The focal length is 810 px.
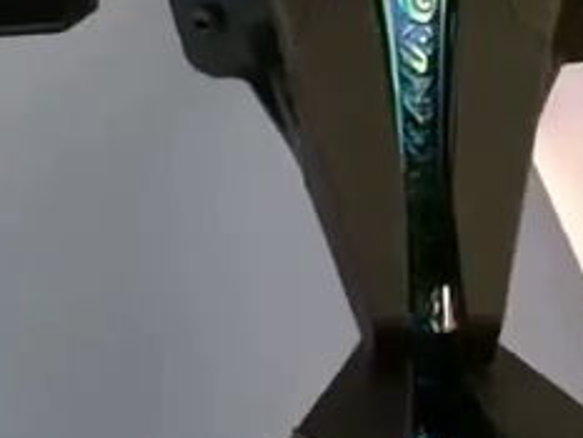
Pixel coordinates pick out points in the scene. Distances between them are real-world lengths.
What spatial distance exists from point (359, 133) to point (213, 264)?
0.185m

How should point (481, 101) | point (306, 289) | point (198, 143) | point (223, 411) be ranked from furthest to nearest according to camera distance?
point (198, 143) > point (306, 289) > point (223, 411) > point (481, 101)

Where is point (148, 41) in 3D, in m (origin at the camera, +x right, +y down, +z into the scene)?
(-0.058, -0.074, 0.344)

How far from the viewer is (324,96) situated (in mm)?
98

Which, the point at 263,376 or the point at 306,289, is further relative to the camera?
the point at 306,289

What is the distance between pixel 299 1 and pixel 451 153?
0.085 feet

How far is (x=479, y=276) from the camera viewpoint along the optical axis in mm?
91

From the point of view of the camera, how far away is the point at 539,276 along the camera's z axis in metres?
0.315

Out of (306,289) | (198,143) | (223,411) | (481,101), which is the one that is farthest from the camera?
(198,143)

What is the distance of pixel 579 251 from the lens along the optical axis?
32.8 centimetres

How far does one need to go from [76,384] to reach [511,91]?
0.178 meters

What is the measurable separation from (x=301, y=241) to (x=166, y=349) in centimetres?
6.8

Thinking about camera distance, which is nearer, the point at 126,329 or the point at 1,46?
the point at 126,329

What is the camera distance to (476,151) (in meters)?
0.093

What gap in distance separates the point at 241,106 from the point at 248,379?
125 mm

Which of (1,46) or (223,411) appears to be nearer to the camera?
(223,411)

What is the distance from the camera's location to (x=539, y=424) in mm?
74

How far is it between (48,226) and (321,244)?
94mm

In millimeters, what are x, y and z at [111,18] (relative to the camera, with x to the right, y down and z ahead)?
(-74, -83, 348)

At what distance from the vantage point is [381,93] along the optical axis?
9.7 centimetres

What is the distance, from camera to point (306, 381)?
0.257 meters

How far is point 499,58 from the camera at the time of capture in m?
0.093

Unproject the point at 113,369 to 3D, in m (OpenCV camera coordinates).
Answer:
(-0.052, 0.044, 0.242)
